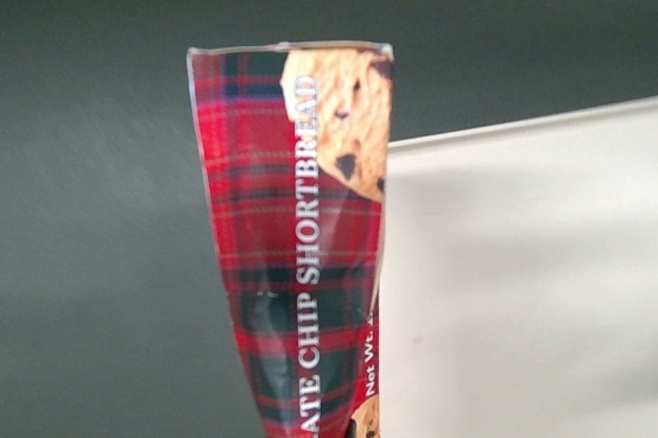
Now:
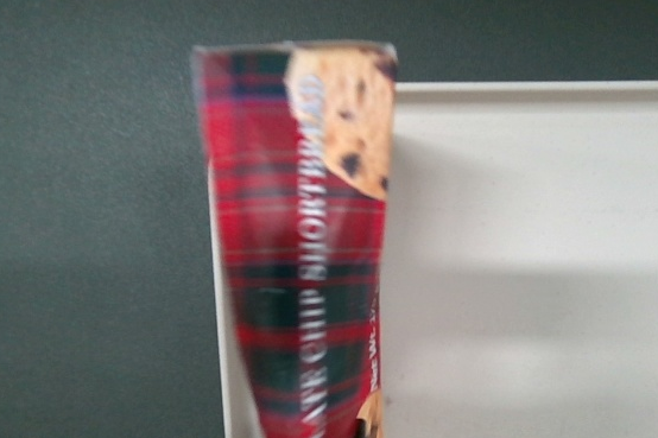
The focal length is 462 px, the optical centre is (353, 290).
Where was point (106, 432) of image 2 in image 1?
[234, 385]
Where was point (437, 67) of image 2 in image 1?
[416, 121]
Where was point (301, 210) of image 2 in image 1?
moved
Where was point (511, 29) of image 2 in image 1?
[461, 89]
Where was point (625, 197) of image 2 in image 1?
[552, 187]
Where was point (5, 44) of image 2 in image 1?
[145, 149]
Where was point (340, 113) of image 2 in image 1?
moved
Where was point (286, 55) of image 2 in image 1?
moved
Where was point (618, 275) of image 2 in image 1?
[554, 239]
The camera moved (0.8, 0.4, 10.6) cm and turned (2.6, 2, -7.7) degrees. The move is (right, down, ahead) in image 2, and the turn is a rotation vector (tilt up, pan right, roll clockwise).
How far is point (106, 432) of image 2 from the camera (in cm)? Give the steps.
Match in image 1: (234, 385)
Lens distortion: small
Without the rotation = (234, 385) rotated by (-2.6, -2, 7.7) degrees = (202, 390)
Parallax in x = 202 − 106 = 96 px
Pixels from centre = 202 − 353 = -151 px
Depth = (focal length × move right − pixels from centre × move ahead) / parallax = (462 × 0.8 − (-151) × 10.6) / 96 = (369.6 − (-1600.6)) / 96 = 1970.2 / 96 = 20.5 cm
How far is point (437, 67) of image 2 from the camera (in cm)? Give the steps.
Match in image 1: (416, 121)
Lens distortion: small
Without the rotation = (416, 121) rotated by (-2.6, -2, 7.7) degrees = (419, 154)
Parallax in y = 154 − 67 = 87 px
Pixels from centre = 154 − 290 = -136 px
Depth = (focal length × move down − pixels from centre × move ahead) / parallax = (462 × 0.4 − (-136) × 10.6) / 87 = (184.8 − (-1441.6)) / 87 = 1626.4 / 87 = 18.7 cm
